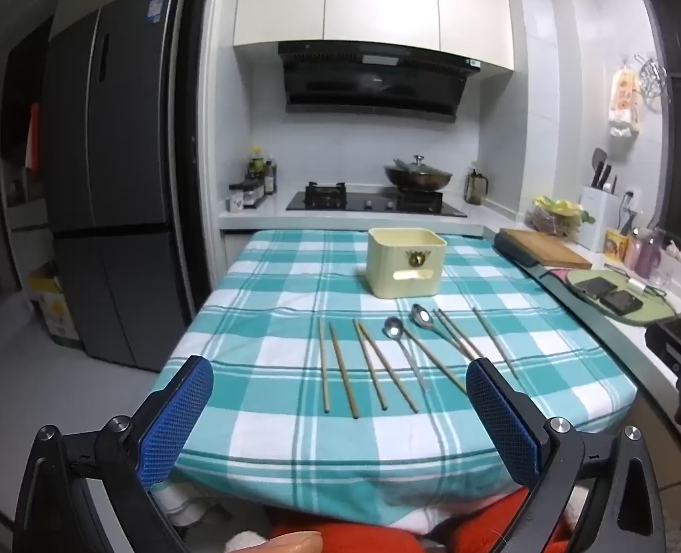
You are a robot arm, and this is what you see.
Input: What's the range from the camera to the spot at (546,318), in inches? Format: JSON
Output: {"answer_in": 23.1}
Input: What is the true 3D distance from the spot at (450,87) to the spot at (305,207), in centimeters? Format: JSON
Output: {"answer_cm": 95.1}
